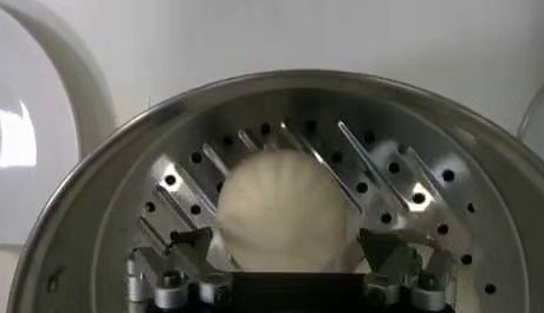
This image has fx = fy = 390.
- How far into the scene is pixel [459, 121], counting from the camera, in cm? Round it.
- Looks like 17 centimeters.
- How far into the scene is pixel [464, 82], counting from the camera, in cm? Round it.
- Looks like 36 centimeters.
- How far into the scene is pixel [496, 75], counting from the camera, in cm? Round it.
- Looks like 36 centimeters.
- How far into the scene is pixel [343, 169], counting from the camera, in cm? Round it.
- Looks like 24 centimeters.
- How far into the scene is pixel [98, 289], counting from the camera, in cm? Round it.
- Looks like 26 centimeters.
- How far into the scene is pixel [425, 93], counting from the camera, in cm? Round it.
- Looks like 16 centimeters.
